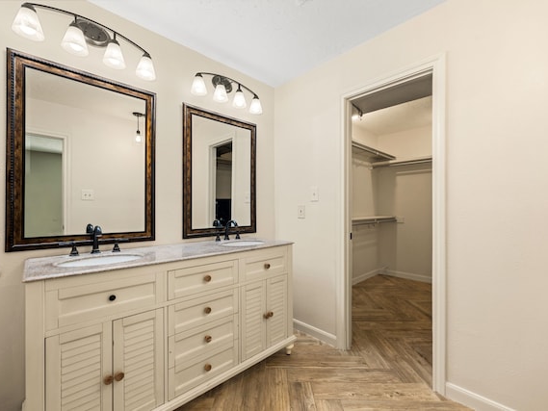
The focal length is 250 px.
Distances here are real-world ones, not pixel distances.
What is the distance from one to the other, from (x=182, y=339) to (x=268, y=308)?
0.65m

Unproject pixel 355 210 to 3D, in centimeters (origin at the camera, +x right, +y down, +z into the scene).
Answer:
(129, 8, 406)

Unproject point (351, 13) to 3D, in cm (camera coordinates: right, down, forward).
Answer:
(50, -125, 167)

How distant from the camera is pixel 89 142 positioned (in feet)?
5.03

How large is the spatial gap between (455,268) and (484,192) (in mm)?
468

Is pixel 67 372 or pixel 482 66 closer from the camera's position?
pixel 67 372

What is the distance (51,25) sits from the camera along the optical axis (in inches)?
54.4

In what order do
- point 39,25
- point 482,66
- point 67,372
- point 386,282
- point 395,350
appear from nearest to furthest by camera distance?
1. point 67,372
2. point 39,25
3. point 482,66
4. point 395,350
5. point 386,282

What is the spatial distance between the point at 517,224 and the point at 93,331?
2.11m

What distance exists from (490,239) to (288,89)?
79.2 inches

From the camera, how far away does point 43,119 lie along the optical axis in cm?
137

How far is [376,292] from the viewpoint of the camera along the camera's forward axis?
3.59 meters

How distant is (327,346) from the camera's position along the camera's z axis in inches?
84.4

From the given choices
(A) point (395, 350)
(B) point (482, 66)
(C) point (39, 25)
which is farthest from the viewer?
(A) point (395, 350)

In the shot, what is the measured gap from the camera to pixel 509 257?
1.37 metres

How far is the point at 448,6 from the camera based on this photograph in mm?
1562

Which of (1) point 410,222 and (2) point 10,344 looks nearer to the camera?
(2) point 10,344

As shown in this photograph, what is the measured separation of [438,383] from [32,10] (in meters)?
3.01

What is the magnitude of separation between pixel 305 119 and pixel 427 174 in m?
2.73

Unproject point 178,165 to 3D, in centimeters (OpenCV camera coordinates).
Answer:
(-72, -31, 190)

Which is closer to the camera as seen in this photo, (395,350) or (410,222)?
(395,350)

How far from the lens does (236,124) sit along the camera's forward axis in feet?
7.55

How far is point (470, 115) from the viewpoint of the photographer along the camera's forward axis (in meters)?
1.49
